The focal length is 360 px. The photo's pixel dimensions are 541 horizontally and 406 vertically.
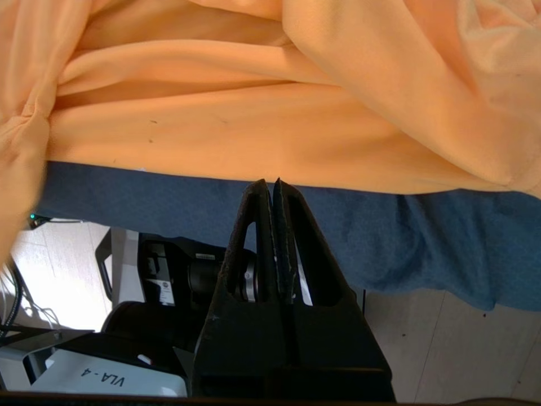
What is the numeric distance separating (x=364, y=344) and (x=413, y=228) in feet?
0.557

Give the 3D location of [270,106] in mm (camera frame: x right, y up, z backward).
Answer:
(0, 52, -197)

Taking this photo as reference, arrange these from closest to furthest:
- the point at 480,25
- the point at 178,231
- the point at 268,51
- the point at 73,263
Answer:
the point at 480,25 → the point at 268,51 → the point at 178,231 → the point at 73,263

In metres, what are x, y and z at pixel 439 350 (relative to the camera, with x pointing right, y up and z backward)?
(0.417, -0.366, -0.930)

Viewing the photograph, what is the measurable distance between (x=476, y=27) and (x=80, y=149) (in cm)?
23.8

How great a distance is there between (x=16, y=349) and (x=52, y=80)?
1.381 ft

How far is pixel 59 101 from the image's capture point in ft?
0.781

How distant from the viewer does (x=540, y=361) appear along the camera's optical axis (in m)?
0.857

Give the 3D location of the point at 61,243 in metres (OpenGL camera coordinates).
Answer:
(-0.689, -0.132, -1.134)

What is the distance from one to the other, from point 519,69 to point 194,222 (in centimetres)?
22.1

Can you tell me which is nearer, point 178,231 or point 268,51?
point 268,51

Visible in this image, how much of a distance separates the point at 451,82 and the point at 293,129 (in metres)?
0.080

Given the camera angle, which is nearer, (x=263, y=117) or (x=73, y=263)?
(x=263, y=117)

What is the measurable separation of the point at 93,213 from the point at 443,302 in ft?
2.679

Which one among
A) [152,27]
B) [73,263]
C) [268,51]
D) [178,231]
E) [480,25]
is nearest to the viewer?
[480,25]

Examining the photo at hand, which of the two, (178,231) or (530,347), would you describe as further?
(530,347)

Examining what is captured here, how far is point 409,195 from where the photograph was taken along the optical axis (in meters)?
0.212

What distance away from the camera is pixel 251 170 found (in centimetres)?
21.9

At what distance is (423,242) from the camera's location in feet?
0.760

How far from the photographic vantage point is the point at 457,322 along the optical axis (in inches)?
34.60

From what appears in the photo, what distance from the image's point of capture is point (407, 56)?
0.146 meters

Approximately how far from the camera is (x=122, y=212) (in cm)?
29.9

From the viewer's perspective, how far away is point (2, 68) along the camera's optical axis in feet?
0.720
